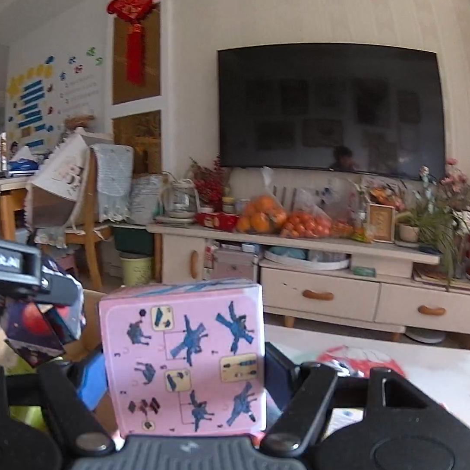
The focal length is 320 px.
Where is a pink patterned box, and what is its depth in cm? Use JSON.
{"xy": [184, 350], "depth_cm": 9.4}
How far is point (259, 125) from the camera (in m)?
1.419
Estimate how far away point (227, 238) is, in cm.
139.7
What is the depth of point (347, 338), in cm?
48.6
